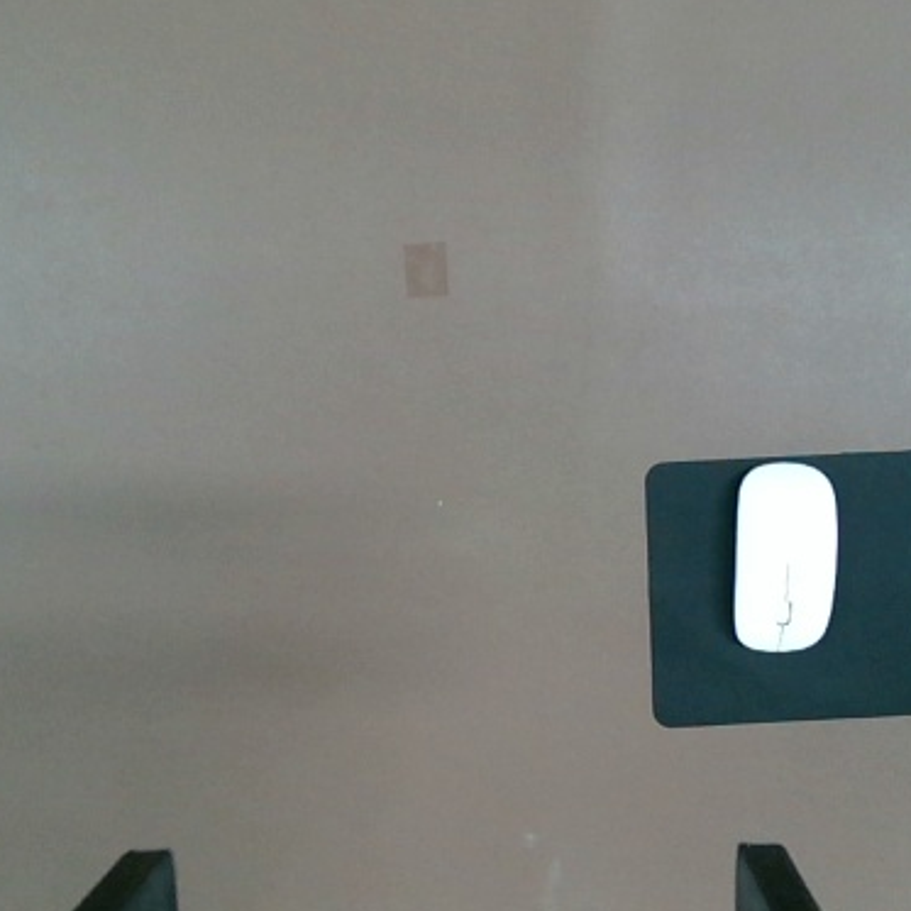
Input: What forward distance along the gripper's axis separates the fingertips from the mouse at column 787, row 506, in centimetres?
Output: 39.3 centimetres.
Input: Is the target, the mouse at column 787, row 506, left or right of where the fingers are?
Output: Right, that's it.
